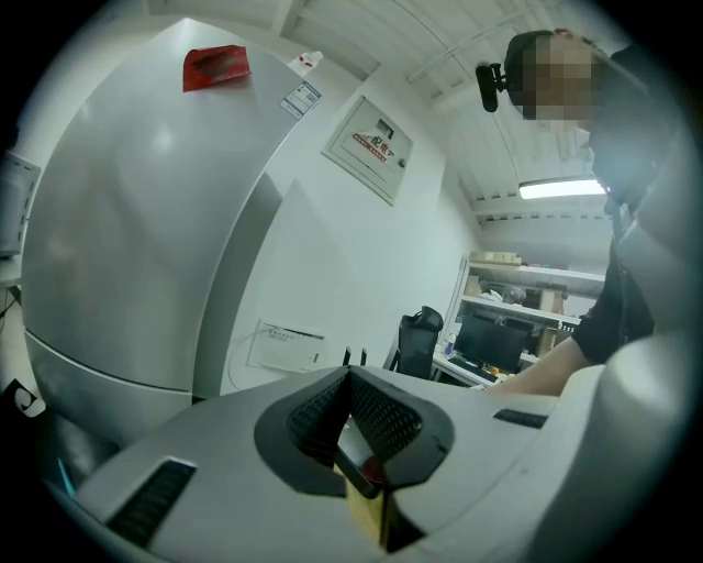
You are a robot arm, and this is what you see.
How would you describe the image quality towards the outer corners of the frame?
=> The corners fade to black, as is typical of a fisheye lens.
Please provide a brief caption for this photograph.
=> Gripper view of a room with a refrigerator
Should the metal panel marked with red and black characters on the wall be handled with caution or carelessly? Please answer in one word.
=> Caution
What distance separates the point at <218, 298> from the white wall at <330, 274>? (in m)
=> Just about 0.48 m.
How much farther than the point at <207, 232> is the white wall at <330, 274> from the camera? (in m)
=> Roughly 0.50 m farther from the camera.
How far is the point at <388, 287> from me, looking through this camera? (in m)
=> Looks like 0.96 m.
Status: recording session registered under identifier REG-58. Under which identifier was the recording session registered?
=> REG-58
